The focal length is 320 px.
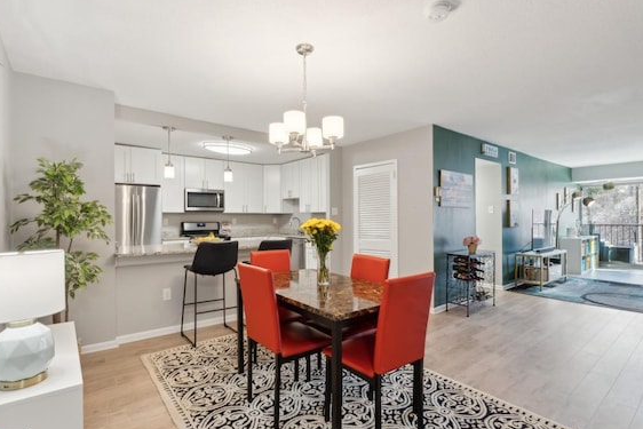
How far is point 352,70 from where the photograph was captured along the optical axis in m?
2.63

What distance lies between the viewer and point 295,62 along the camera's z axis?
2.49 meters

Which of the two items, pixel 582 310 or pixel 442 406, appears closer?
pixel 442 406

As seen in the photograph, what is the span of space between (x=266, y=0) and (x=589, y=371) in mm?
3621

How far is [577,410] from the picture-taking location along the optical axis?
7.05ft

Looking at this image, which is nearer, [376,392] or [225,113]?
[376,392]

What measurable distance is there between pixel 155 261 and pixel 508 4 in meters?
3.63

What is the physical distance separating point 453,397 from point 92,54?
3.59 meters

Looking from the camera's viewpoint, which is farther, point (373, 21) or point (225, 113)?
point (225, 113)

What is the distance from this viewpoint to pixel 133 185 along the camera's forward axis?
14.8 feet

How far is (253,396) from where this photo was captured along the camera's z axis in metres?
2.26

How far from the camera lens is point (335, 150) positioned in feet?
18.0

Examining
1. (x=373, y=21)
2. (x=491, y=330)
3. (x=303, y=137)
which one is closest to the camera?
(x=373, y=21)

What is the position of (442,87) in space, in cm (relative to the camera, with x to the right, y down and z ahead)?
(111, -118, 299)

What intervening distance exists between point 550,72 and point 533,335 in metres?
2.59

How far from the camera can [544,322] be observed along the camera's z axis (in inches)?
154

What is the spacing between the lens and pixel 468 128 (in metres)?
4.41

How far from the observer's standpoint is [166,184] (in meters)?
5.48

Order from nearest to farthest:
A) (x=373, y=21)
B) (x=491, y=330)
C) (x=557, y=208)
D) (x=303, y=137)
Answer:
(x=373, y=21), (x=303, y=137), (x=491, y=330), (x=557, y=208)

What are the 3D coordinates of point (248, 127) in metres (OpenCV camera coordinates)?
(-0.98, -1.16, 4.29)

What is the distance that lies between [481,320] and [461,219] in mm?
1419

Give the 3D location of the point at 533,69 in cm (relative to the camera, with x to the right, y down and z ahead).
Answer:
(172, -118, 263)

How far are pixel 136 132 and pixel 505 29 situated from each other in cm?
432
